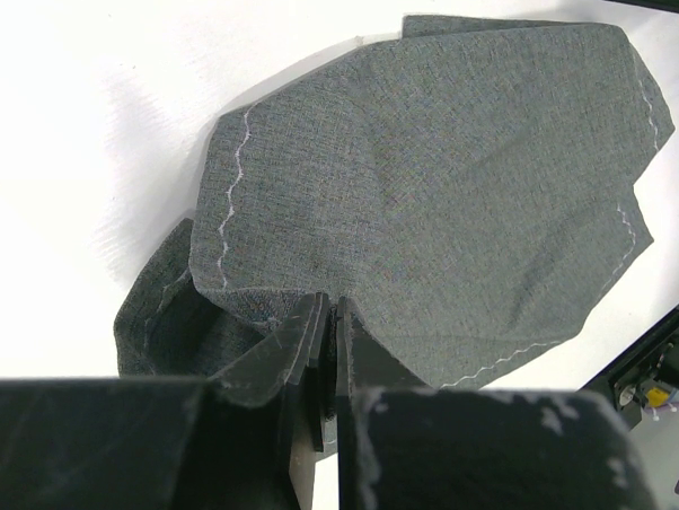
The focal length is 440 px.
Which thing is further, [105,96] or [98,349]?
[98,349]

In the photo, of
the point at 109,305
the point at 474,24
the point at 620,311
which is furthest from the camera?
the point at 620,311

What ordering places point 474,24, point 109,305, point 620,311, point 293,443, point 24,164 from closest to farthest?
point 293,443 < point 24,164 < point 109,305 < point 474,24 < point 620,311

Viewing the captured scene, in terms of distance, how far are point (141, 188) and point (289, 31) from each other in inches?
5.00

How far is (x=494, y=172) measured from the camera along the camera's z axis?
13.82 inches

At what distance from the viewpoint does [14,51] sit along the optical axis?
0.21 meters

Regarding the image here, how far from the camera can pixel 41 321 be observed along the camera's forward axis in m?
0.25

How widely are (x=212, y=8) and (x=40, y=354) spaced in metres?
0.22

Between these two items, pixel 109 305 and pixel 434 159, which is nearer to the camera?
pixel 109 305

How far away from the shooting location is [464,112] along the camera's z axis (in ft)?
1.02

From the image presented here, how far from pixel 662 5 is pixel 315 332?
1.116ft

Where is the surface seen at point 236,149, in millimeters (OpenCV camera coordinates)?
(-56, -57, 239)

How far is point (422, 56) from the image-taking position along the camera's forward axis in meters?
0.29

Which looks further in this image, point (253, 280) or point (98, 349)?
point (98, 349)

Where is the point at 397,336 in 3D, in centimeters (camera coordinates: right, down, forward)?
(4.7, 6.7, 36.0)

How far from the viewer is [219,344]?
0.24 metres

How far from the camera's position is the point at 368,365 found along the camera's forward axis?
85 millimetres

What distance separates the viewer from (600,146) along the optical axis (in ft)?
1.23

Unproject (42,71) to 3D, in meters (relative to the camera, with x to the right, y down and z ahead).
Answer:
(-0.147, -0.091, 0.219)

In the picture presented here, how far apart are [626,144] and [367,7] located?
0.26 metres

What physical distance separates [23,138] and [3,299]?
8.9 cm

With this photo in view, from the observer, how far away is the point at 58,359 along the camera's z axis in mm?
264

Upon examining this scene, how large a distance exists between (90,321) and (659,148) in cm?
47.1
